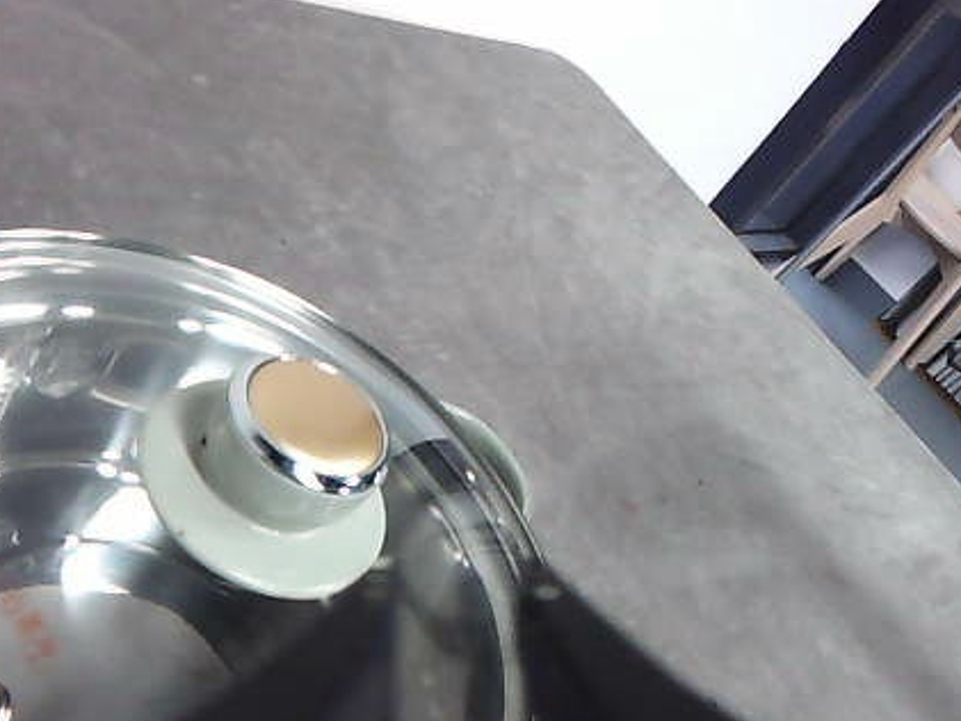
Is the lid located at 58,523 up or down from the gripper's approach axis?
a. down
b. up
a
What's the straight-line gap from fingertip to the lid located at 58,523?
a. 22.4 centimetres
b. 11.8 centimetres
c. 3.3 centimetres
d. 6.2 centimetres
a
